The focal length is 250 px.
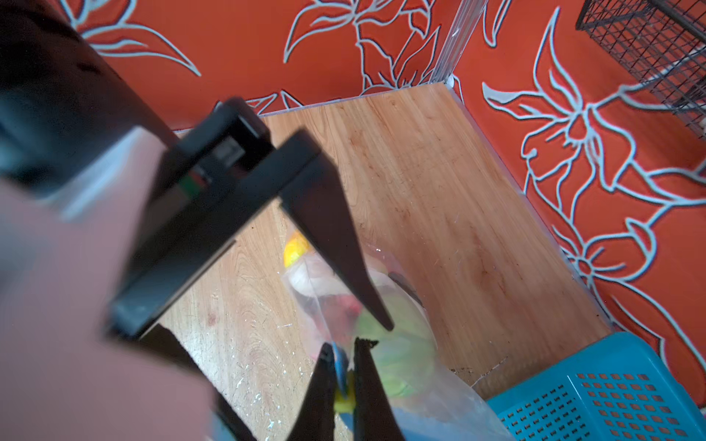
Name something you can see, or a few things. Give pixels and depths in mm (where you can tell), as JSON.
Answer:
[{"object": "zipper", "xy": [339, 365], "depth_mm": 84}, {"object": "zip-top bag", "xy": [390, 303]}]

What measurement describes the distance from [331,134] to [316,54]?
0.155 m

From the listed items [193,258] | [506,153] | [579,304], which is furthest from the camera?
[506,153]

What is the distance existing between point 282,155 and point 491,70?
629mm

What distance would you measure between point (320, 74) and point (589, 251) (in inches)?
24.17

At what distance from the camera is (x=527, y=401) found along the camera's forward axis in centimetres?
34.6

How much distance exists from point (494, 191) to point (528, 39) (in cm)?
26.3

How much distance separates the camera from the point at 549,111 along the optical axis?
445mm

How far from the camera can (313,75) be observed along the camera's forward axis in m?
0.552

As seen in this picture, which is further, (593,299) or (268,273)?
(593,299)

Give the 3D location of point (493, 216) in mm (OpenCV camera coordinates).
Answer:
(287, 7, 475)

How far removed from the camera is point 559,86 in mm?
422

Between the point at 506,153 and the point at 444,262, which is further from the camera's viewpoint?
the point at 506,153

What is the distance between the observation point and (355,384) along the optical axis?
76 millimetres

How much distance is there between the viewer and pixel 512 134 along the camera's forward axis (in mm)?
521

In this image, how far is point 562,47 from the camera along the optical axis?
0.407 metres

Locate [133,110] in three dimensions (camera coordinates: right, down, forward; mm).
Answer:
(-72, -33, 85)

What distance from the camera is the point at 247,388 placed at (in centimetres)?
33.0
